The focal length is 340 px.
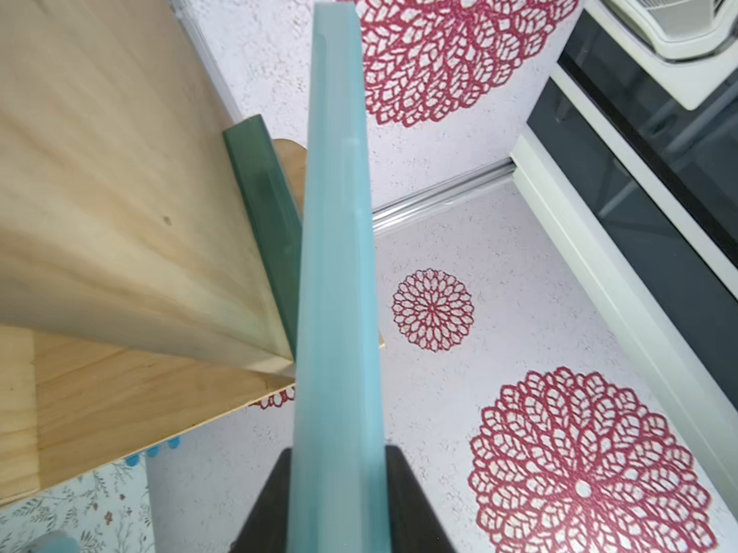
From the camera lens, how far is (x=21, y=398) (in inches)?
9.12

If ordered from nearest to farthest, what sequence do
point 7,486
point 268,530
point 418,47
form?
point 268,530, point 7,486, point 418,47

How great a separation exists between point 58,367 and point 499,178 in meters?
0.787

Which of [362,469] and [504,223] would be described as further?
[504,223]

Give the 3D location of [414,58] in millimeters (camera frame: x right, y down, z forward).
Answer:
(58, -266, 445)

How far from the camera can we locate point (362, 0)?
35.9cm

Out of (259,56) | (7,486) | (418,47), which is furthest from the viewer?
(418,47)

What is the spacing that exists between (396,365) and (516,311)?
0.886 feet

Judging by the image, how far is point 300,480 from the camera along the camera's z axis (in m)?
0.069

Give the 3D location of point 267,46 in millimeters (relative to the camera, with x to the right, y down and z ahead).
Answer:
(-111, -235, 362)

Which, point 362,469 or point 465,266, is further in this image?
point 465,266

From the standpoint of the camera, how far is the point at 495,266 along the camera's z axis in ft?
2.459

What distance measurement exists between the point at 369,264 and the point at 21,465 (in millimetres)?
295

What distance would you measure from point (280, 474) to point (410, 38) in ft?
1.538

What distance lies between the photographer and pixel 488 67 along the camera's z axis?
514 mm

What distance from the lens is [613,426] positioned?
653 millimetres

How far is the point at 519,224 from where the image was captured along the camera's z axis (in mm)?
771

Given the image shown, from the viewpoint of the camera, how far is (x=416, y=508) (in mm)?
66

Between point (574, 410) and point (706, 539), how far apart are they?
0.246 m

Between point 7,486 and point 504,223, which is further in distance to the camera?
point 504,223

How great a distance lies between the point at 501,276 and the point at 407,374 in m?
0.279

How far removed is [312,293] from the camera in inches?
3.27

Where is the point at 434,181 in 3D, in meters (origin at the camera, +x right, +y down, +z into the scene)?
(0.136, -0.189, 0.729)
